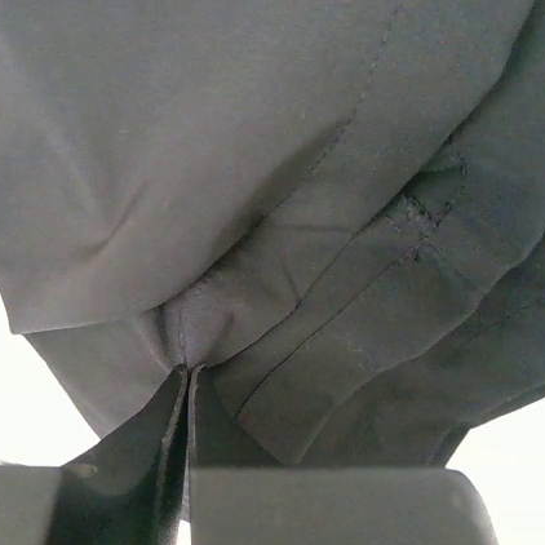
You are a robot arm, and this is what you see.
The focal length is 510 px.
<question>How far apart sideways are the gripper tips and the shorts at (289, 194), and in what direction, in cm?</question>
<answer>Right by 2.7 cm</answer>
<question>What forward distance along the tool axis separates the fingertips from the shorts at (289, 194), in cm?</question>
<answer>Approx. 3.0 cm</answer>
